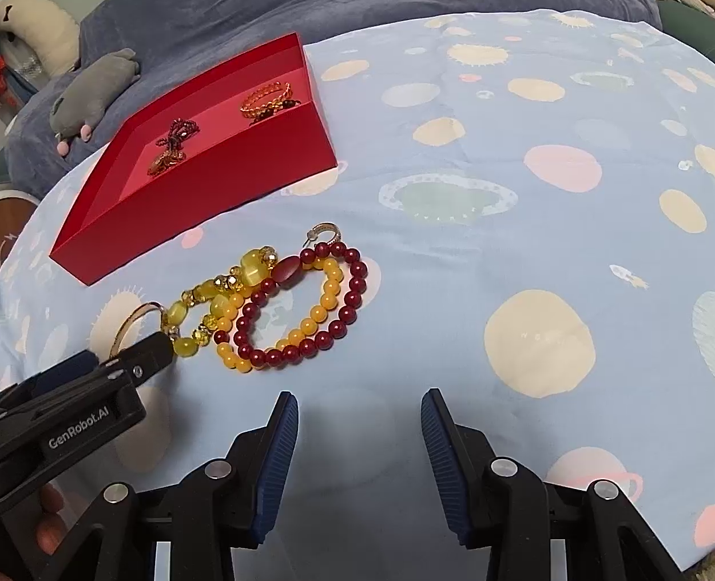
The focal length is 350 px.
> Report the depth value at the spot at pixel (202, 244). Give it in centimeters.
About 21.9 centimeters
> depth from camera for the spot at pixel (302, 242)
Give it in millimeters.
About 192 millimeters
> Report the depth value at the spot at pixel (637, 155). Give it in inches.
About 6.5 inches
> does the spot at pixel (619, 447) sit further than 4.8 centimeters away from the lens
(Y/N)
Y
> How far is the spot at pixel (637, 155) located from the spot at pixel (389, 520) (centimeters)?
About 25.0 centimeters
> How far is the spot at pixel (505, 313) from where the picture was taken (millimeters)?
About 138 millimeters
